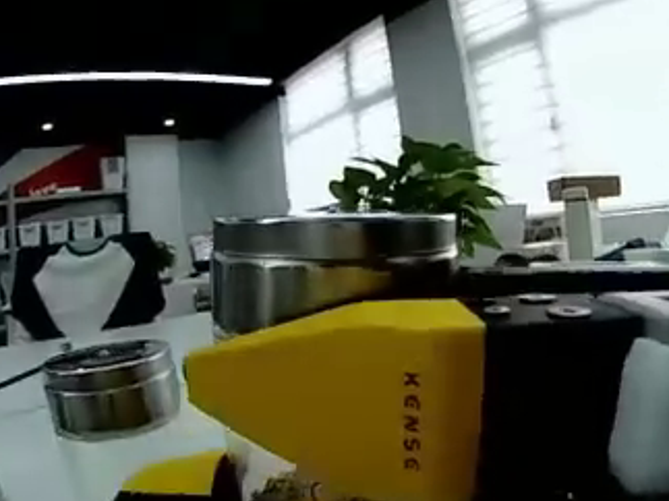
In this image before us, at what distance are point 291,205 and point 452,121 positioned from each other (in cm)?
217.1

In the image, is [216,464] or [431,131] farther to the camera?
[431,131]

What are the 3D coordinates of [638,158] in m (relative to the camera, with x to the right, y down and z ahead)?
(1.539, -0.479, 1.783)

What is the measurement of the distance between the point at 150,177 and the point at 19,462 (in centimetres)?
513.2

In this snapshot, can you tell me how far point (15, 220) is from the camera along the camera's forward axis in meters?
3.93

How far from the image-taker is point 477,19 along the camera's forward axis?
2.44 metres

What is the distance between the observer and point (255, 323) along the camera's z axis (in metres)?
0.07

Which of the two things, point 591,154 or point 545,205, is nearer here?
point 591,154

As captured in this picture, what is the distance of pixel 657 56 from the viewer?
1583mm

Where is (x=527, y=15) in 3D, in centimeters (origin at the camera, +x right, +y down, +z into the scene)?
(114.4, -141.9, 215.5)

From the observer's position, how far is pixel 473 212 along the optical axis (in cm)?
90.3

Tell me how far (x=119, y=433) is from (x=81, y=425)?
0.01 meters

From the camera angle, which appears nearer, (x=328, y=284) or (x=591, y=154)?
(x=328, y=284)

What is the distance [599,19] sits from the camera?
70.78 inches

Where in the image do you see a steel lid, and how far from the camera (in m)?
(334,266), 0.070 m

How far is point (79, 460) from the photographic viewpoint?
0.410ft

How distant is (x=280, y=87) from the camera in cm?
438.7

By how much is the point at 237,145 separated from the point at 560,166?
4.04 metres
